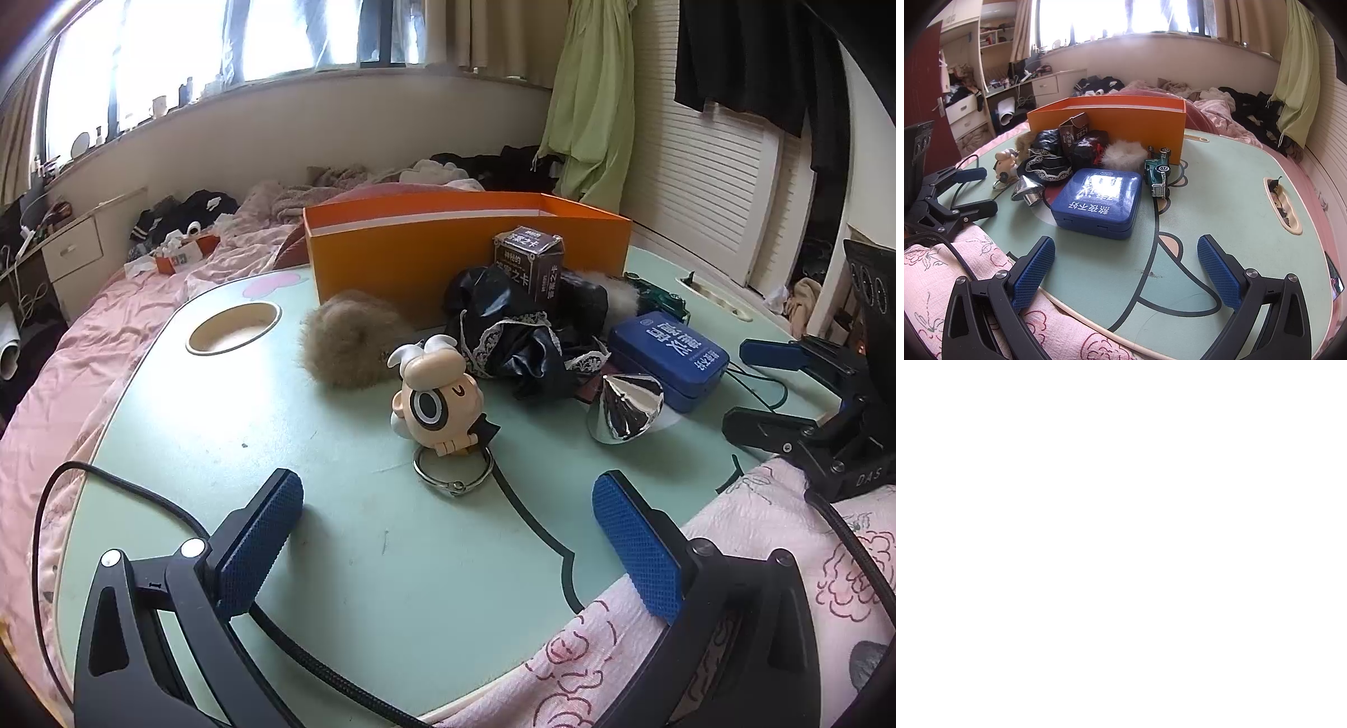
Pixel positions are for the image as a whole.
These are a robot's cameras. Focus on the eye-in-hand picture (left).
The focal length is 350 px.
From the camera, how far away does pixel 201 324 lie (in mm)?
228

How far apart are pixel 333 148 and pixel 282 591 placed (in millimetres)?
1442

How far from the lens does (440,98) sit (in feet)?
3.469

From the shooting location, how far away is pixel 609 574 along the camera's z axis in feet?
0.284

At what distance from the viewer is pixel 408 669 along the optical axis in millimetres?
66

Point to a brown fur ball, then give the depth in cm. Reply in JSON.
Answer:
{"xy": [348, 338], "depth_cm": 14.9}

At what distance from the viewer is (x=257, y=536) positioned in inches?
2.88

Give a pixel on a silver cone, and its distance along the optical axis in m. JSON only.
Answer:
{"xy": [625, 406], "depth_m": 0.111}

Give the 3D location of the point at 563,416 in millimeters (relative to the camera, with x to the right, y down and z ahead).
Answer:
(53, 19, 147)

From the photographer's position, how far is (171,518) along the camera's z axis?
0.316 ft

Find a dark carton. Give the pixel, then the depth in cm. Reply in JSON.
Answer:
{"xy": [529, 260], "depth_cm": 16.4}

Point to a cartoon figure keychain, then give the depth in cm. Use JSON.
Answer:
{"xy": [437, 400], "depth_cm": 11.0}

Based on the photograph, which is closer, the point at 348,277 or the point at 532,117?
the point at 348,277

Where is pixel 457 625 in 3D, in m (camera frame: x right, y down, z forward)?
(0.003, 0.070, 0.077)

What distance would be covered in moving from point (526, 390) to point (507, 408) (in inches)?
0.60

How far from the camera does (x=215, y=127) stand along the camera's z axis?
86.3 cm

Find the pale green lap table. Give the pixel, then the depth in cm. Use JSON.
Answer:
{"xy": [224, 448], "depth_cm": 12.8}

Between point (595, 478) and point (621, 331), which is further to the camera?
point (621, 331)

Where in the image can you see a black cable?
[140, 493]

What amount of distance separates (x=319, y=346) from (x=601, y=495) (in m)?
0.129

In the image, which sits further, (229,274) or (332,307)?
(229,274)

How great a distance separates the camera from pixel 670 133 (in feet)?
2.236

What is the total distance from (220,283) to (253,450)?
0.646 meters
